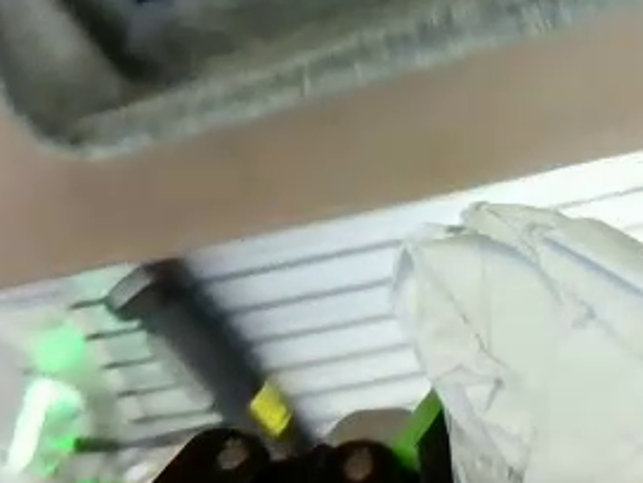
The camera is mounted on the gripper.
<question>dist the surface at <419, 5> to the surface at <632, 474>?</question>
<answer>8.9 inches</answer>
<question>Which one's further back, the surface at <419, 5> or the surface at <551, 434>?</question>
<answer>the surface at <419, 5></answer>
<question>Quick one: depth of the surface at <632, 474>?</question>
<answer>3.8 inches</answer>
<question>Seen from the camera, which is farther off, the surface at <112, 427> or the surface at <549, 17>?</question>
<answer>the surface at <112, 427></answer>
